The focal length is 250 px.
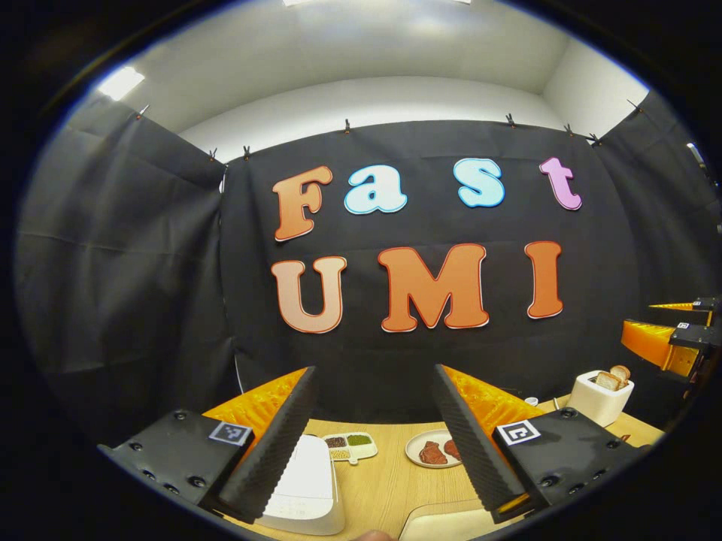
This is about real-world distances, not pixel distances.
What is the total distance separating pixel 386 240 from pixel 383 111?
2.649 feet

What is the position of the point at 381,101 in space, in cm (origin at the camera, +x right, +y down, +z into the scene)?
(9.5, -102.3, 98.2)

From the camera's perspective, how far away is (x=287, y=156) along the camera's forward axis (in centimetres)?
103.6

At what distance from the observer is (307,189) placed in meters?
0.97

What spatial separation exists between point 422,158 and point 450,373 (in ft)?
3.04

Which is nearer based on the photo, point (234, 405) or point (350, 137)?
point (234, 405)

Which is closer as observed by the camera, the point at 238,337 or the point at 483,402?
the point at 483,402

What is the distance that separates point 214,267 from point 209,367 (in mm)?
522

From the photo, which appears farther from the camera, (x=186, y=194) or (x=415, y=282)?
(x=186, y=194)

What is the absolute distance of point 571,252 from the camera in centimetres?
63.6

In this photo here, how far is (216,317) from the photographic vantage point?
3.062 ft

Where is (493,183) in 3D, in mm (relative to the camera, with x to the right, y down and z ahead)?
(485, -368, 738)

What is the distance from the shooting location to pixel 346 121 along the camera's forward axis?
3.216 ft

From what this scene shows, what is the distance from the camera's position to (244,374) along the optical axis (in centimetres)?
97.4

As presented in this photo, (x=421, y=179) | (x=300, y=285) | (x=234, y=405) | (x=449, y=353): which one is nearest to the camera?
(x=234, y=405)

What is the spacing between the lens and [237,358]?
99.1cm

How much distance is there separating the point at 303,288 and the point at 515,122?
1313 millimetres

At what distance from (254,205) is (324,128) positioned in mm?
566

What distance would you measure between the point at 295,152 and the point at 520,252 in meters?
1.10

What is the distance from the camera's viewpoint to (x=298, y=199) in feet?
3.19

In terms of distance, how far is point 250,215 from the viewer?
104.3 cm

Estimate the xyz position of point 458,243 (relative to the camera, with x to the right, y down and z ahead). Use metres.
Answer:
(0.323, -0.102, 0.750)

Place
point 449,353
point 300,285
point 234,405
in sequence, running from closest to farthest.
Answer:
point 234,405 < point 449,353 < point 300,285
